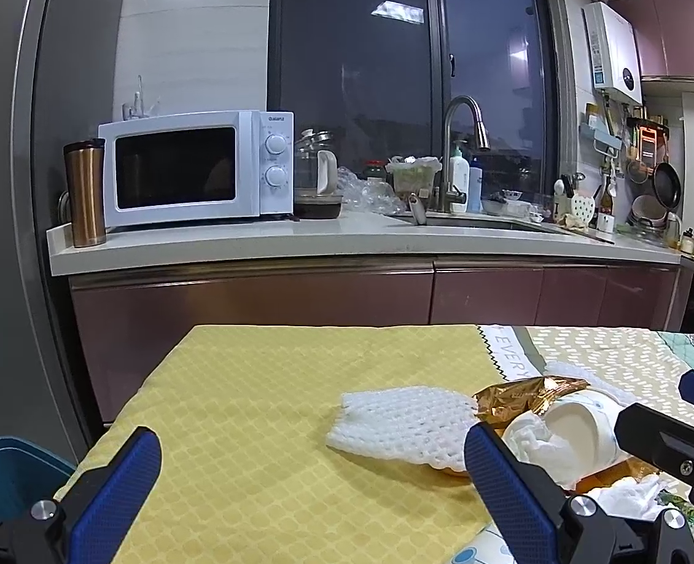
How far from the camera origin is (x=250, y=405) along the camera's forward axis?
0.995 feet

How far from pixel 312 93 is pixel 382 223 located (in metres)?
0.70

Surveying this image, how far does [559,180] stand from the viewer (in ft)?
5.40

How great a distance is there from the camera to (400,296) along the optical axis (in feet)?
2.58

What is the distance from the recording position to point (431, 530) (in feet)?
0.61

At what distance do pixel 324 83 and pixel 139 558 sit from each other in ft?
4.75

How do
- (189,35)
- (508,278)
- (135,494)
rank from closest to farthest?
(135,494) < (508,278) < (189,35)

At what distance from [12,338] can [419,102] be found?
1.54 meters

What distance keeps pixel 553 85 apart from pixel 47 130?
7.124 ft

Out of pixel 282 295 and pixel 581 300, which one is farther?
pixel 581 300

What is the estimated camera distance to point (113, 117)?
3.110 ft

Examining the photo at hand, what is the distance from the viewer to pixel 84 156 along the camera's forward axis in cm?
55.8

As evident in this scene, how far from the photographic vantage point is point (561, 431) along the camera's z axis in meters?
0.20

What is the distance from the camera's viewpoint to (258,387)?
0.33 meters

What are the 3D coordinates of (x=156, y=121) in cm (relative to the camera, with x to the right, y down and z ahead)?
(-41.2, -37.3, 71.8)

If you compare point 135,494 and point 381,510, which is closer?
point 135,494

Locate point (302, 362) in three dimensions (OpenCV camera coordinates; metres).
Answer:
(-0.046, 0.083, 0.382)

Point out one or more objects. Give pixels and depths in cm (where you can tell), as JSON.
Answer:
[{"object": "foam net", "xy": [400, 424]}, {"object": "microwave", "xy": [194, 168], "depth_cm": 78.6}, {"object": "counter", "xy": [357, 243], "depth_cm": 72.8}]
